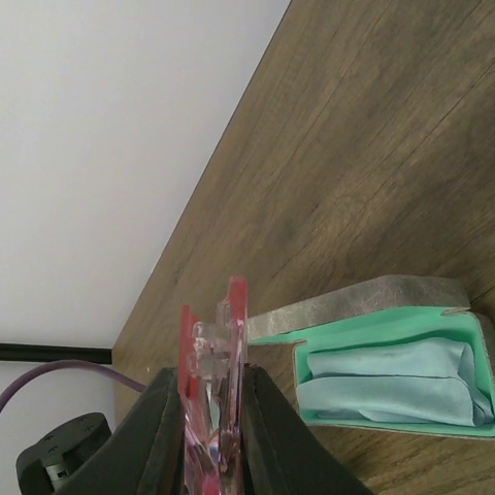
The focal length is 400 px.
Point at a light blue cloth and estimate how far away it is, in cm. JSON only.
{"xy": [418, 382], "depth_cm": 25.3}
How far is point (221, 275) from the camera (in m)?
0.526
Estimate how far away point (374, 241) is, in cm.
31.1
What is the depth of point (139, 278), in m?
0.820
